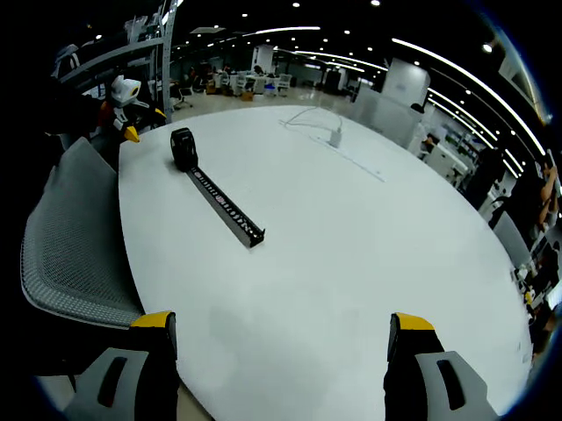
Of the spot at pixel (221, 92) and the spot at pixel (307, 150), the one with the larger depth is the spot at pixel (221, 92).
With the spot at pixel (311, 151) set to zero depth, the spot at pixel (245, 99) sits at 115.2 inches.
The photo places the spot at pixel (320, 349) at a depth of 6.7 inches.
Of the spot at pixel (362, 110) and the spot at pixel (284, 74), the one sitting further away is the spot at pixel (284, 74).
